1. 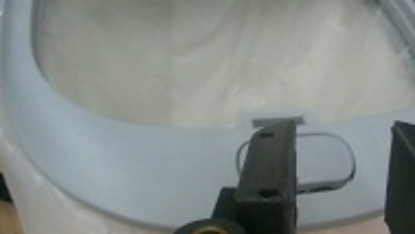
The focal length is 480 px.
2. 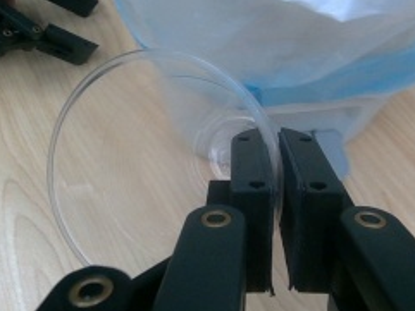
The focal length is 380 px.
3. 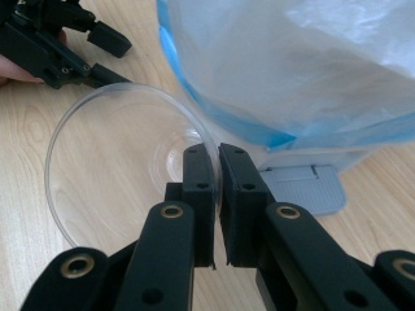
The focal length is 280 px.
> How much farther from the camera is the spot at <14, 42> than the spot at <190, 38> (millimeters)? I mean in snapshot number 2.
113 mm
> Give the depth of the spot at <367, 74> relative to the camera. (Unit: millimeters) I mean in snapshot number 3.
97 mm
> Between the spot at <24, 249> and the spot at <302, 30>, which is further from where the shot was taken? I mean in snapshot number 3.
the spot at <24, 249>
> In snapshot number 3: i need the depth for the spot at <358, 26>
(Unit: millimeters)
81 mm
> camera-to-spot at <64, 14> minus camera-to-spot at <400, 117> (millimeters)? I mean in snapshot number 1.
74 mm
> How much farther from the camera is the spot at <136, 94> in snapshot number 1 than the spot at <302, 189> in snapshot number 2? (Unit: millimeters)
270 mm
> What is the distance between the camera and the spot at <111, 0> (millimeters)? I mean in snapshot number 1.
297 mm
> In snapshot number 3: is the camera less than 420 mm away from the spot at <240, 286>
yes
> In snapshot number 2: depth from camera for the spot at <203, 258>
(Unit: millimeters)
62 mm
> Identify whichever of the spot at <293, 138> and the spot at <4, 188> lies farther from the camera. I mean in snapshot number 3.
the spot at <4, 188>
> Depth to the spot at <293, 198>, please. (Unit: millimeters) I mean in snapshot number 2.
84 mm
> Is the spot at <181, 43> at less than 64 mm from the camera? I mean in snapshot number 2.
no
